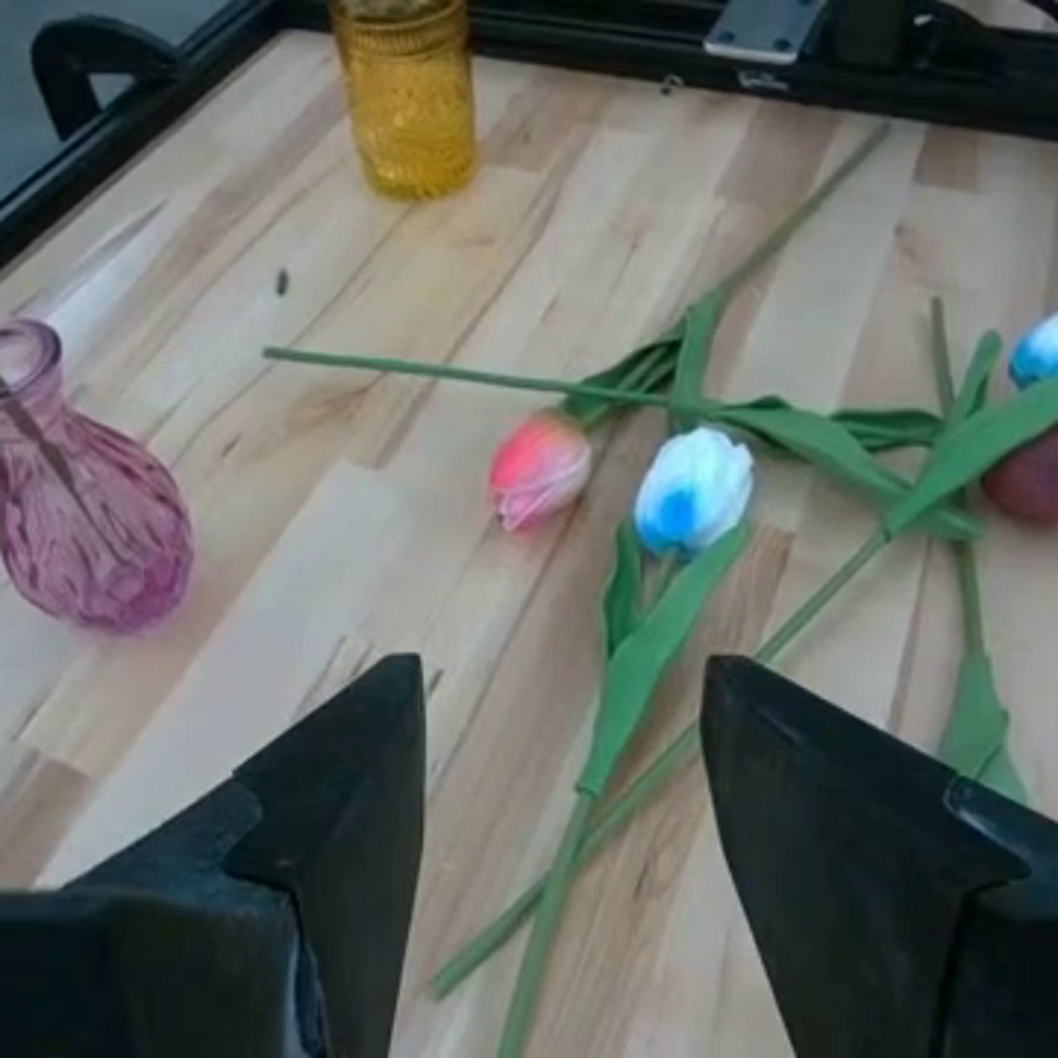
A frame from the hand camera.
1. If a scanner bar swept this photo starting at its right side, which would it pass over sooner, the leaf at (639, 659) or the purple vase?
The leaf
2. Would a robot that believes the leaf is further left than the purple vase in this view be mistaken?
Yes
